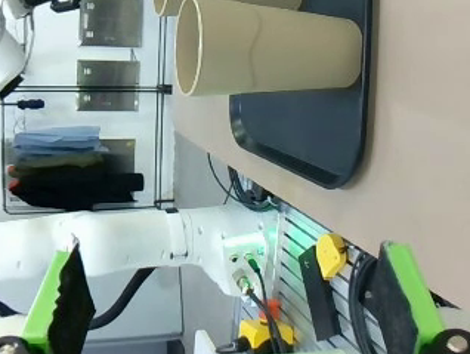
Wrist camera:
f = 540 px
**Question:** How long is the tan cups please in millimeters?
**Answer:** 171mm.

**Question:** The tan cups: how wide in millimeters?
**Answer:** 72mm.

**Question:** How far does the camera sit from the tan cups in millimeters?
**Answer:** 436mm.

